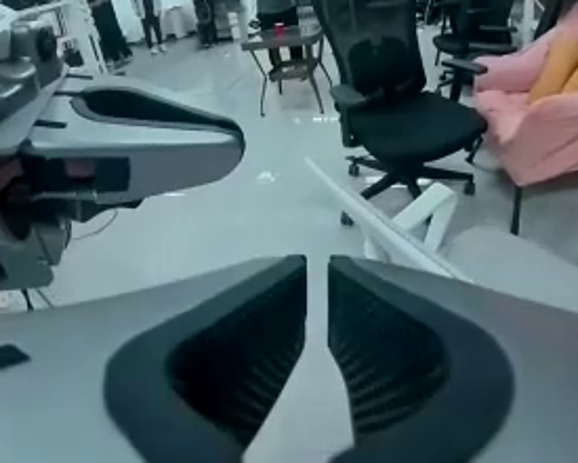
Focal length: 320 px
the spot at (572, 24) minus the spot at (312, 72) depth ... -4.6 ft.
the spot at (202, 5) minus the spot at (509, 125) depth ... 10.4 ft.
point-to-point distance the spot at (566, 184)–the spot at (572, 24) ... 2.6 ft.
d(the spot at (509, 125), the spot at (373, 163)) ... 2.4 ft.
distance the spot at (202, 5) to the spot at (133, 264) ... 14.9 ft.
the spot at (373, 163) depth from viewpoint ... 5.3 ft.
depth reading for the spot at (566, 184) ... 4.2 ft.
